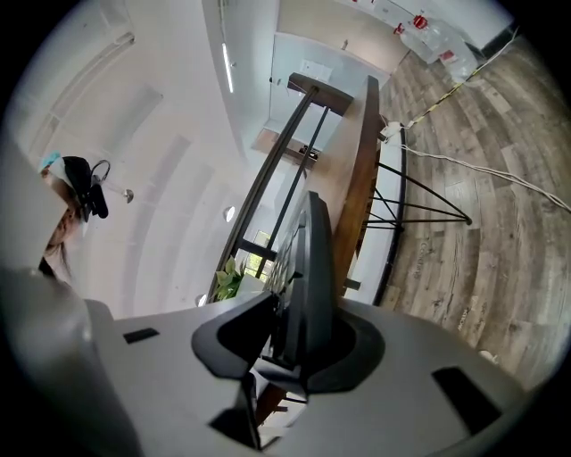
camera to the spot at <390, 117> distance pls
Measure in cm. Number only.
98.5

Estimate the camera's range to the spot at <248, 211>. Measure in cm. Number only.
77.3

At what distance from the camera does the spot at <175, 141> appear, in cm? Number only.
172.1

